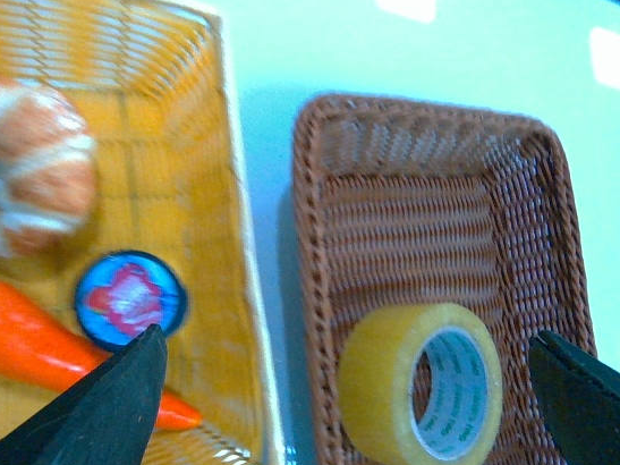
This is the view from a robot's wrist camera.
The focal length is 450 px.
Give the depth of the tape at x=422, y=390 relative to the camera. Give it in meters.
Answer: 0.342
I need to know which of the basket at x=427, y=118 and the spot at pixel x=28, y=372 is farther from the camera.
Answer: basket at x=427, y=118
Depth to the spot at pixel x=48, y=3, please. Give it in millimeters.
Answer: 240
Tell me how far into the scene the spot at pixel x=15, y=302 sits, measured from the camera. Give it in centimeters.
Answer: 22.5
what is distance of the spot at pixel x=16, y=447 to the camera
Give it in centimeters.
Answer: 6.3
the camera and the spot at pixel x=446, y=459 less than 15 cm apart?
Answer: No.
